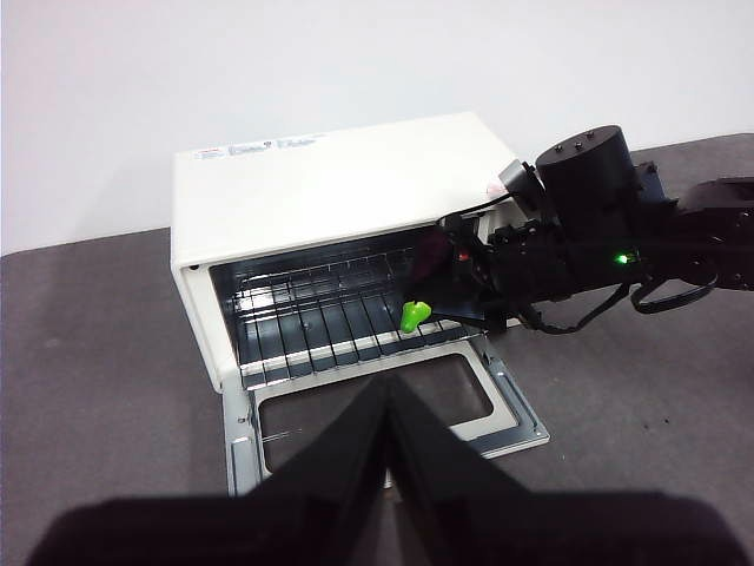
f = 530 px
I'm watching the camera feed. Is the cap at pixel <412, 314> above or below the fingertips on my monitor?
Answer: above
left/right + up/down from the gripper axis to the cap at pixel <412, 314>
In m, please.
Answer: right 0.025, down 0.137
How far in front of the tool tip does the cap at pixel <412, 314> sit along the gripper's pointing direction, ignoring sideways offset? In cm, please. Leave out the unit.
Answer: 36.7
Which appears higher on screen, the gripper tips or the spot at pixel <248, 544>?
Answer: the gripper tips
